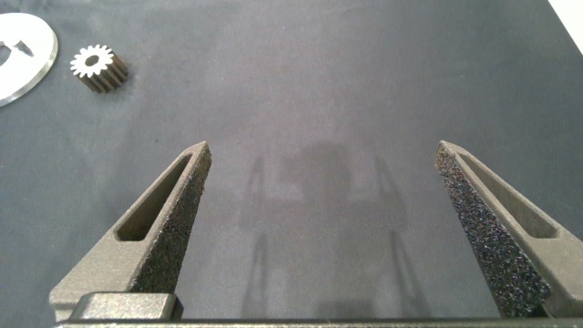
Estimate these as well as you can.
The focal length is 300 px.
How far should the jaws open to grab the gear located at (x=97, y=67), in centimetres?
About 4.8 cm.
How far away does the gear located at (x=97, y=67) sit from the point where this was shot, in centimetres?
About 28.4 cm.
